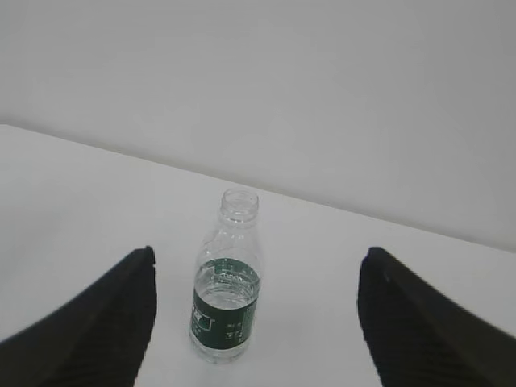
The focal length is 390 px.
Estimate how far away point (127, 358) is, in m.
0.096
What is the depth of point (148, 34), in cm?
55.6
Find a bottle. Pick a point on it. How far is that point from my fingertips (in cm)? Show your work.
Where the fingertips would meet: pixel (255, 262), depth ≈ 12.1 cm
Bottle: pixel (228, 273), depth ≈ 32.3 cm
Ahead = object depth - fingertip depth = 32.3 - 12.1 = 20.2 cm
Right of the fingertips ≈ -2.4 cm
Down from the fingertips ≈ 5.2 cm
Total distance = √(ahead² + right² + down²) = √(20.2² + (-2.4)² + 5.2²) = 21.0 cm
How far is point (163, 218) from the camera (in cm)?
53.6
